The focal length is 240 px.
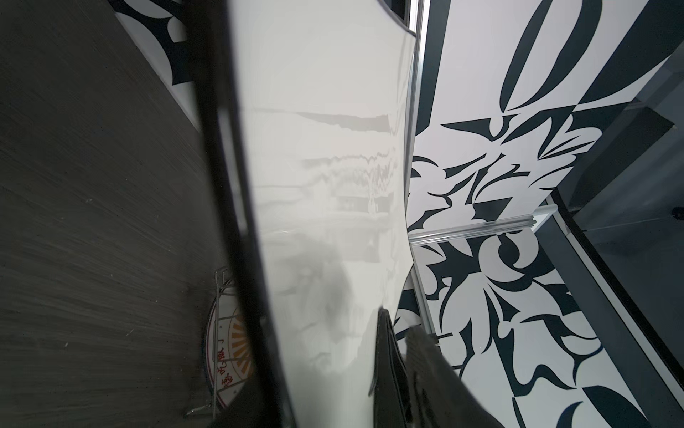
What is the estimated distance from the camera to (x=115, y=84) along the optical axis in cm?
28.8

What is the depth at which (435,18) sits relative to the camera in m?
0.38

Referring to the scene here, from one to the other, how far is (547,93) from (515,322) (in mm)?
627

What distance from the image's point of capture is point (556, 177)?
2.463 ft

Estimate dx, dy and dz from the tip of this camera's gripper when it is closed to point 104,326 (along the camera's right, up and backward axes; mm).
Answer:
(-247, -64, -146)

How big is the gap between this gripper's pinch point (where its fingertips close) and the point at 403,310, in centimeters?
78.6

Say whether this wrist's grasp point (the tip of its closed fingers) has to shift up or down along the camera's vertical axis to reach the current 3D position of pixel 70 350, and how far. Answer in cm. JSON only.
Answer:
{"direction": "down", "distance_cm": 6.9}

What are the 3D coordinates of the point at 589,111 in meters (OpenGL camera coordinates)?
(0.559, 0.205, -0.559)

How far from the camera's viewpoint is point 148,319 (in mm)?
288

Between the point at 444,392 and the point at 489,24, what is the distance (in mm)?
512

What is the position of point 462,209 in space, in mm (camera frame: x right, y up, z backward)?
(385, -15, -827)

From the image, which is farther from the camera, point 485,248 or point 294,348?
point 485,248

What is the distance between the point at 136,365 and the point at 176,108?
341mm

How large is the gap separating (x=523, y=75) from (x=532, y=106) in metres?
0.09

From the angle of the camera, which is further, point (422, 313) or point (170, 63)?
point (422, 313)

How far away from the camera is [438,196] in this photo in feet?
2.47

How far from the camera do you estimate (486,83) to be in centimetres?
47.9

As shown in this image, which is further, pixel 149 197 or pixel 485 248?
pixel 485 248

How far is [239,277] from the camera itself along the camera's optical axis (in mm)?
68

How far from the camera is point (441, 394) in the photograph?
0.06 meters

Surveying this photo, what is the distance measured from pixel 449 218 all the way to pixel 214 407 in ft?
2.60

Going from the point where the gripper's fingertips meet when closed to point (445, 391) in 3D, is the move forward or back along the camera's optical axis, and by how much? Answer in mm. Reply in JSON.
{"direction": "back", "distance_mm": 32}

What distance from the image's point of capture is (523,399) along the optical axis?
653mm

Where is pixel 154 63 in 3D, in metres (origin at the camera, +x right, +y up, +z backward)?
(-0.309, 0.208, -0.375)

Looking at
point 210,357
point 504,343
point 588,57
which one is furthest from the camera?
point 504,343

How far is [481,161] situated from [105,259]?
752 millimetres

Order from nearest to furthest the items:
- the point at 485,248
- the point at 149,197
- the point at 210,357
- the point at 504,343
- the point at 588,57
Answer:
the point at 149,197, the point at 210,357, the point at 588,57, the point at 504,343, the point at 485,248
